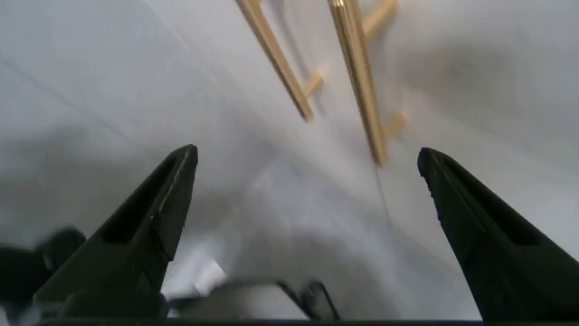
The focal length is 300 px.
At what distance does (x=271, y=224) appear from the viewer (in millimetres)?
842

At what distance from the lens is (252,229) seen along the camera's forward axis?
0.86 m

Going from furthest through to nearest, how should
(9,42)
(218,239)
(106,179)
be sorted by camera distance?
(218,239) > (106,179) > (9,42)

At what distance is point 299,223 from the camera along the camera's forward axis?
0.82 metres

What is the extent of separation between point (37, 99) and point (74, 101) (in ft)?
0.15

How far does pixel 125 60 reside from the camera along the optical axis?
19.19 inches

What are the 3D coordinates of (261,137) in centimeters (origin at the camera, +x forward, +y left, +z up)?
(79.5, 7.7, 6.5)

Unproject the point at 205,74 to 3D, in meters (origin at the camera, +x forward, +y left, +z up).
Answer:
(0.595, 0.170, 0.176)

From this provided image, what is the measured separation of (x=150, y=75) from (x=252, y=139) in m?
0.31

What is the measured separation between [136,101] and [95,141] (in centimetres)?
10.4

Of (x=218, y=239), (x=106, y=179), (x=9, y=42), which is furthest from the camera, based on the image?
(x=218, y=239)

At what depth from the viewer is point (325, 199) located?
0.82 metres

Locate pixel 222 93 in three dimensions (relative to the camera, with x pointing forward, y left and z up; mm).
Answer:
(641, 147, 148)

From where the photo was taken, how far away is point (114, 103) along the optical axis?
1.682ft

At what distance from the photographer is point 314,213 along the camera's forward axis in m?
0.81

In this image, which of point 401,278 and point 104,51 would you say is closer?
point 104,51

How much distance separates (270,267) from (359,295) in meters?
0.25

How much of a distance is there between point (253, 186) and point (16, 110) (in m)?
0.56

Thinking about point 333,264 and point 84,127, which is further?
point 333,264

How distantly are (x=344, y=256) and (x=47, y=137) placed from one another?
660 millimetres

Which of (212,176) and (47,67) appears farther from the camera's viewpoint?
(212,176)

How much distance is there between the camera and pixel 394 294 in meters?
0.65

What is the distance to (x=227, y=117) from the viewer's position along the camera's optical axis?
2.250 feet
